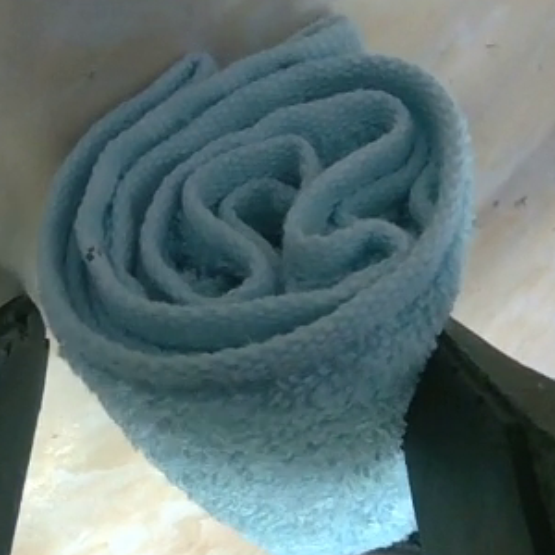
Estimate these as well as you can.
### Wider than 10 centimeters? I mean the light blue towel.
No.

